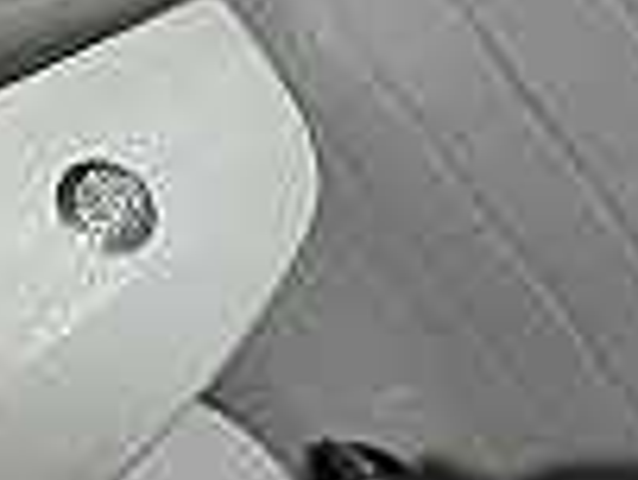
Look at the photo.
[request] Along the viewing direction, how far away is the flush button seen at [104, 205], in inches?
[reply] About 12.1 in.
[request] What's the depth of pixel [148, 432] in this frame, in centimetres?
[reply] That's 30.2 cm.
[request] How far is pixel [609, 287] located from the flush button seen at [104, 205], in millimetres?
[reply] Somewhere around 407 mm.
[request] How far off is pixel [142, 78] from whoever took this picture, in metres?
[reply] It's roughly 0.363 m from the lens.
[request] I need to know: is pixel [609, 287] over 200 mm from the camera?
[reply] Yes.
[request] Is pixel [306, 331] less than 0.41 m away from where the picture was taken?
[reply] No.
